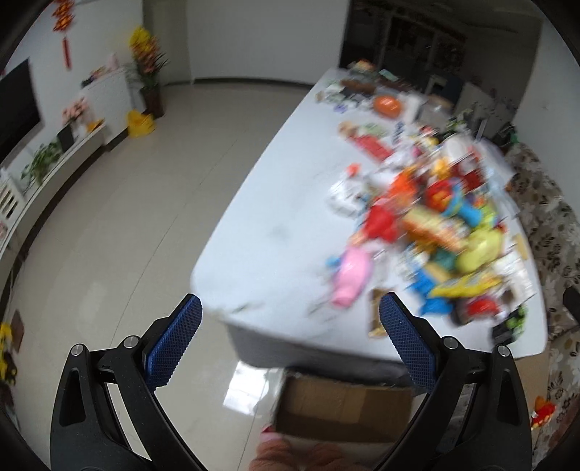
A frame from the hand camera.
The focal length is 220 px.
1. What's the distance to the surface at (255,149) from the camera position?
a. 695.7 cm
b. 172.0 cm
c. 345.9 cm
b
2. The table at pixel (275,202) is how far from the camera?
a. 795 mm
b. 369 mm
b
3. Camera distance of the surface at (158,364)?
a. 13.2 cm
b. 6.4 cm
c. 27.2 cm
b
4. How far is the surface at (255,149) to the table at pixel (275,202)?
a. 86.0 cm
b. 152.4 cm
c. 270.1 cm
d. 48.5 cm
b
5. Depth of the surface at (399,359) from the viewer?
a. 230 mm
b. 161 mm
a
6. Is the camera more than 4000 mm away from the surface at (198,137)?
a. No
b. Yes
a
